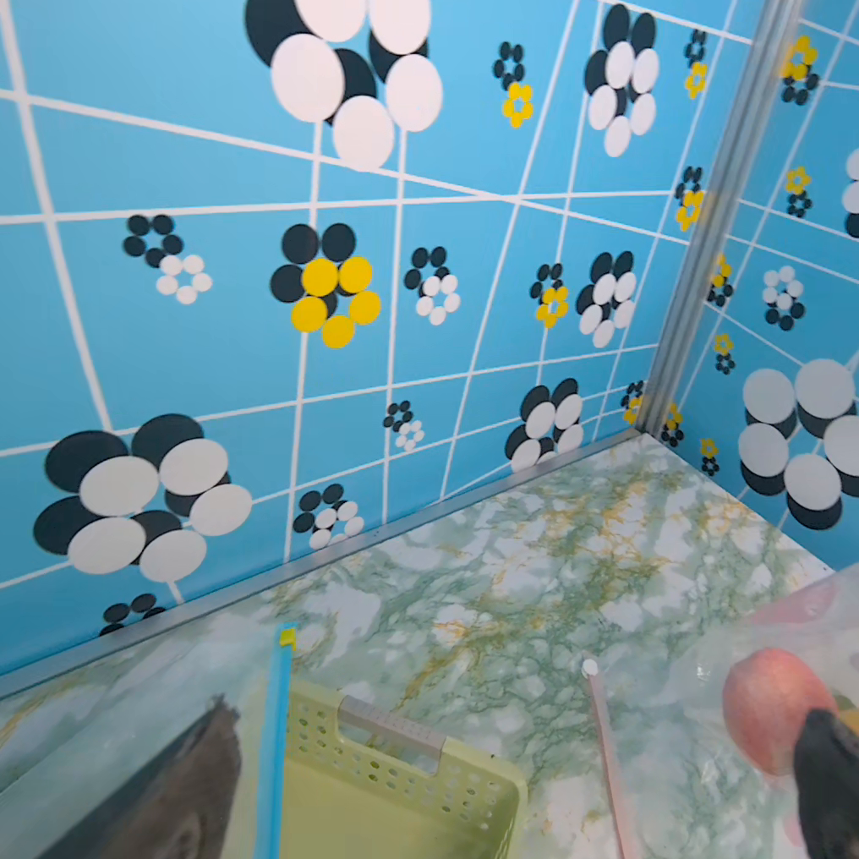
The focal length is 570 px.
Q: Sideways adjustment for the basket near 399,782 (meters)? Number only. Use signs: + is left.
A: 0.080
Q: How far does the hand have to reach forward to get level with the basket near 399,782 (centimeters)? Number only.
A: 20.2
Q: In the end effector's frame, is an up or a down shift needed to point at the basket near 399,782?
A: down
